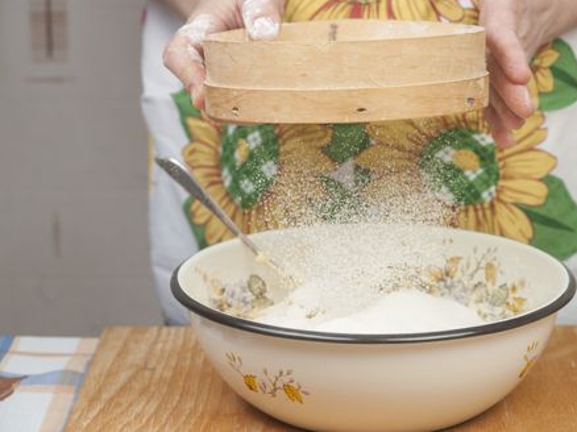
**Looking at this photo, is the dark blue bowl rim @ (372,339) or the metal spoon farther from where the picture was taken?**
metal spoon

**Along its longest axis, how long is the wooden flour sifter, in cm? Digits only.**
18.6

**How far into the scene is the wooden flour sifter, counting from the camera, in cm? Digits only.**
94.2

**Could you tell me how long the dark blue bowl rim @ (372,339) is in the real world, in cm? Digits only.**
27.5

